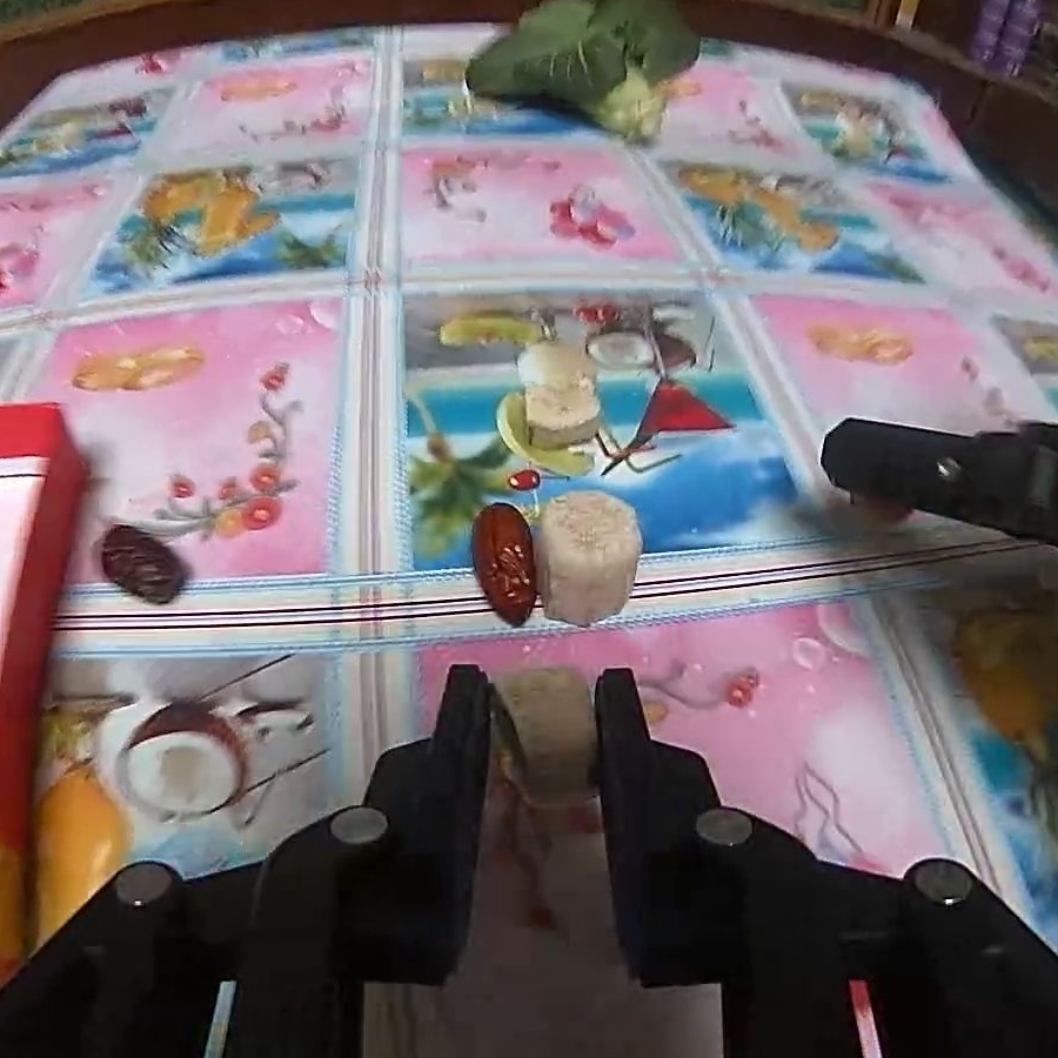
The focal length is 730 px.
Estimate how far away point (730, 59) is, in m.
0.494
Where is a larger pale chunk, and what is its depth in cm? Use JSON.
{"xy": [591, 556], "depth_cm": 16.8}
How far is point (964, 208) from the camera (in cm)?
42.4
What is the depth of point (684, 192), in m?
0.357
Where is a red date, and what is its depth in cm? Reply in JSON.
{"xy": [506, 562], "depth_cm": 17.9}
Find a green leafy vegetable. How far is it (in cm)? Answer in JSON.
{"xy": [591, 53], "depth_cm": 37.1}
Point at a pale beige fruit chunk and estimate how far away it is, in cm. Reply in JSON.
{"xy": [547, 737], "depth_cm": 11.8}
